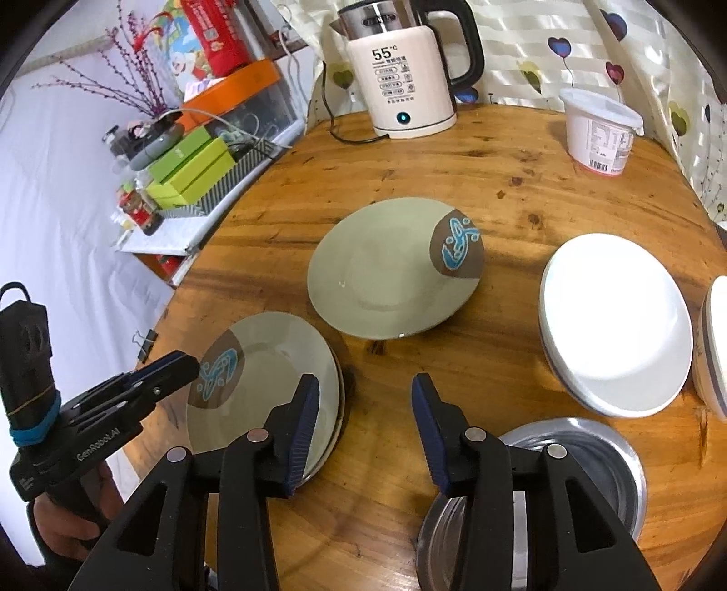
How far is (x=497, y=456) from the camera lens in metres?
0.066

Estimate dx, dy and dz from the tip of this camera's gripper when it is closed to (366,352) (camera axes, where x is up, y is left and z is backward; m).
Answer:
(0.004, -0.002, -0.080)

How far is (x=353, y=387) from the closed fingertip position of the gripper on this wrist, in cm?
7.2

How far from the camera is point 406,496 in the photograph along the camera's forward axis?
0.146m

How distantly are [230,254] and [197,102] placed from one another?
449 millimetres

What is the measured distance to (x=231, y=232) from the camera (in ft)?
1.259

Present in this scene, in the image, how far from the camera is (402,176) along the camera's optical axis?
316mm

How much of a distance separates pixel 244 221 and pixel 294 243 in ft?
0.468

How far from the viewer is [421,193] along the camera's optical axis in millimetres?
287

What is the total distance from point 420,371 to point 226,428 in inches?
6.58

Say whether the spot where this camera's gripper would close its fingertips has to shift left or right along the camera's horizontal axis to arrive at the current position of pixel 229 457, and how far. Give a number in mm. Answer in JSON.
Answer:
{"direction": "left", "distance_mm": 39}

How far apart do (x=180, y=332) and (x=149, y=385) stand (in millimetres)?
200

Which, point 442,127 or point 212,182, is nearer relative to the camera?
point 442,127

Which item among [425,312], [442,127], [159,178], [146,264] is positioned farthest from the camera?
[146,264]

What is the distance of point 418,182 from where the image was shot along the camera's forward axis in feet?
0.988

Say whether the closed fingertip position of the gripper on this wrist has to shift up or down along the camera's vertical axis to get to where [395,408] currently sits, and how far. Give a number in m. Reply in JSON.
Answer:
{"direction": "down", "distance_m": 0.031}

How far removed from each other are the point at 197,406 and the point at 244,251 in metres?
0.211

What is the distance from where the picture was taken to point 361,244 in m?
0.256

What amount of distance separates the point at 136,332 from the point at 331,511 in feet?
3.987

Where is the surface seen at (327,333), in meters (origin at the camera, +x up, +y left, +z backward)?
(-0.021, 0.030, -0.229)

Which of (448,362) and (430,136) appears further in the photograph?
(430,136)

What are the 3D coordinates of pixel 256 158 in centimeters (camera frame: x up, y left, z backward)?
(32.6, 23.3, -51.4)

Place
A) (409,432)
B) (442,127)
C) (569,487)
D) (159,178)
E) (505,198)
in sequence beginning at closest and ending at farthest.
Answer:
1. (569,487)
2. (409,432)
3. (505,198)
4. (442,127)
5. (159,178)

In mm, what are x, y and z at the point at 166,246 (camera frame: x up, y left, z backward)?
(134, 421, -480)

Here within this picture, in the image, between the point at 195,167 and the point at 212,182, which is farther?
the point at 212,182

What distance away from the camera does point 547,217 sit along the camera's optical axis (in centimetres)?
21.8

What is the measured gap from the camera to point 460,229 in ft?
0.722
